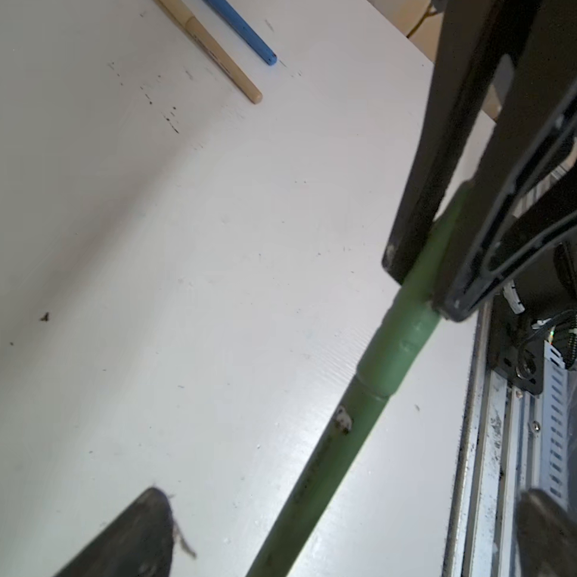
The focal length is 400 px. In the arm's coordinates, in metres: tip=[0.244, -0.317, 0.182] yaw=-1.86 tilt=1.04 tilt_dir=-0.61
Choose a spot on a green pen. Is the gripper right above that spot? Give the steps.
Green pen: pixel (334, 453)
Spot straight below the gripper: (310, 515)
Error right in the picture ~ 0.001 m
Error up in the picture ~ 0.013 m
Picture right, in the arm's axes = (cos(yaw), sin(yaw)) = (cos(-1.86), sin(-1.86)) = (-0.285, -0.958)
Picture up, in the arm's axes = (-sin(yaw), cos(yaw)) = (0.958, -0.285)
Move = error right * picture right + error up * picture up = 0.001 * (-0.285, -0.958) + 0.013 * (0.958, -0.285) = (0.012, -0.005) m
Goal = tip + move = (0.244, -0.317) + (0.012, -0.005) = (0.256, -0.322) m
Length of the move = sqrt(0.012**2 + (-0.005)**2) = 0.013 m
Lined up (within 0.02 m)? 0.013 < 0.02, so yes
